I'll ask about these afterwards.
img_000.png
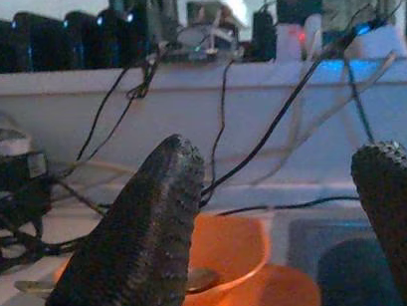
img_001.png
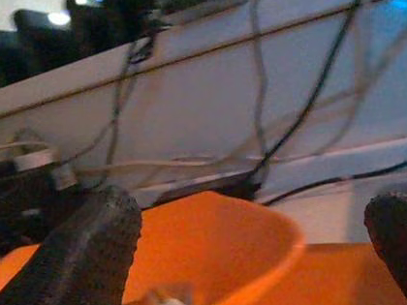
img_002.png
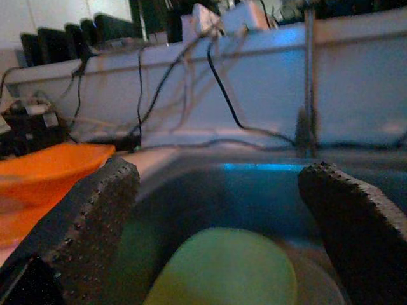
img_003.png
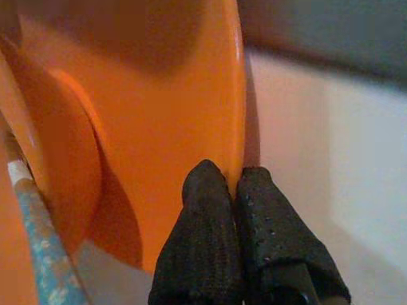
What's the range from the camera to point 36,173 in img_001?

I'd estimate 56.4 centimetres.

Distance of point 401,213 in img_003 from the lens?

The depth is 8.6 centimetres.

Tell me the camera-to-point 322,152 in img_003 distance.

I'd say 9.5 centimetres.

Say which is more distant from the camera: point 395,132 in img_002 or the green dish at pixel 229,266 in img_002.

The more distant is point 395,132 in img_002.

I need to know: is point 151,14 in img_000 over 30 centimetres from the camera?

yes

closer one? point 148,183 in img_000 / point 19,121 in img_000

I'd say point 148,183 in img_000.

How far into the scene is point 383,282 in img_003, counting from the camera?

Approximately 9.2 centimetres.

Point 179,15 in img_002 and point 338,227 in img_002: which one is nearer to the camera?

Should be point 338,227 in img_002.

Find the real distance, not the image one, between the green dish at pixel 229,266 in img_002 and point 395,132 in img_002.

Approximately 38.0 centimetres.

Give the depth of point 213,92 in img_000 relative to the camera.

The depth is 65.2 centimetres.

